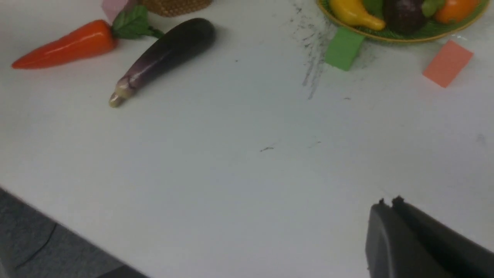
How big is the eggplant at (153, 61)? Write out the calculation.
Real size ≈ 16.0 cm
Edge pixels: (115, 86), (212, 24)
Size in the image = √((212 - 115)² + (86 - 24)²) = 115 px
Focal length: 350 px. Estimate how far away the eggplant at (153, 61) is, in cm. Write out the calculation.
Distance from the camera = focal length · real size / size in the image = 350 · 16.0 / 115 = 48.7 cm
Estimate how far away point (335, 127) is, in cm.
44.5
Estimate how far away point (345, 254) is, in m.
0.38
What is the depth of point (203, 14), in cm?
53.0
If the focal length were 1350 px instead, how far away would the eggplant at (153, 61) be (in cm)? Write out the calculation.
Distance from the camera = focal length · real size / size in the image = 1350 · 16.0 / 115 = 187.8 cm
